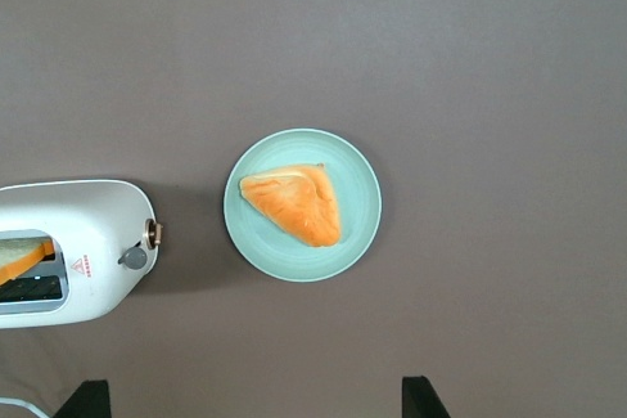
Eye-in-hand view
Question: Tell me where the toaster button is, measured from the fingertips: x, y, z in cm, camera axes x forward, y left, z up.
Answer: (36.2, 15.4, -0.5)

